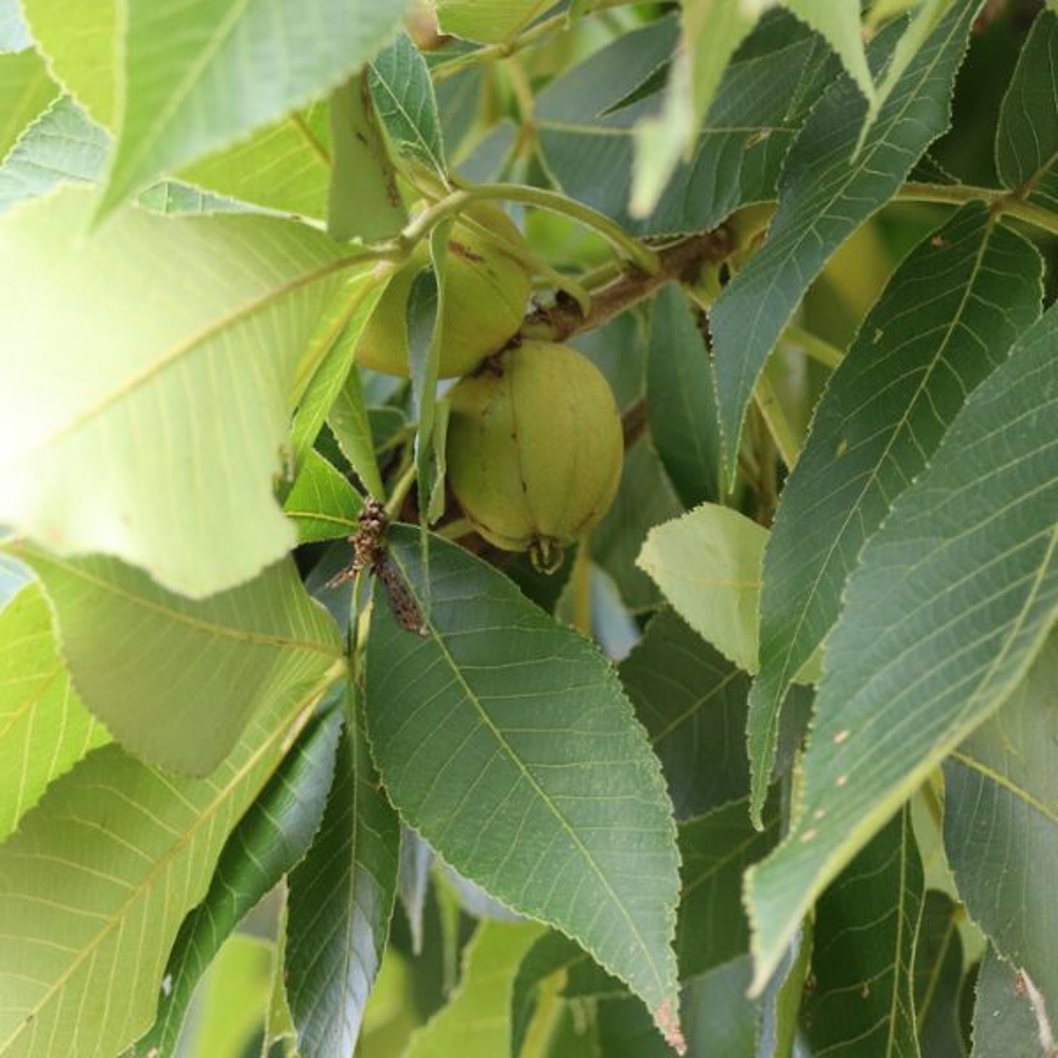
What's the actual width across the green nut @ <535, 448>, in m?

0.035 meters

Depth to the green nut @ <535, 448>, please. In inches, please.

19.3 inches

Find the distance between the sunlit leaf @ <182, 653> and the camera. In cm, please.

43.5 centimeters

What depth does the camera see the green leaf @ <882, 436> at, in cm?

46.3 centimeters

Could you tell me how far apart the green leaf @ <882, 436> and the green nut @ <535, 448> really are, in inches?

2.7 inches

